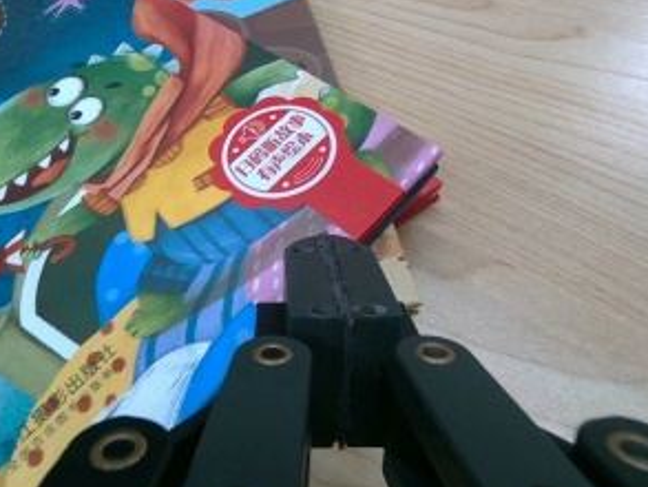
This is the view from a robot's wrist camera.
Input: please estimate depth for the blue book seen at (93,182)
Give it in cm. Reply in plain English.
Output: Roughly 12.1 centimetres.
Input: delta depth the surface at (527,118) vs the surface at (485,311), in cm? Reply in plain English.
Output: by 2.8 centimetres
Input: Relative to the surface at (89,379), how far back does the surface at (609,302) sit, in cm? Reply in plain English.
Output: About 3.9 centimetres.
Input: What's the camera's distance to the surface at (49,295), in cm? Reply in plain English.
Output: The camera is 10.1 centimetres from the surface at (49,295).
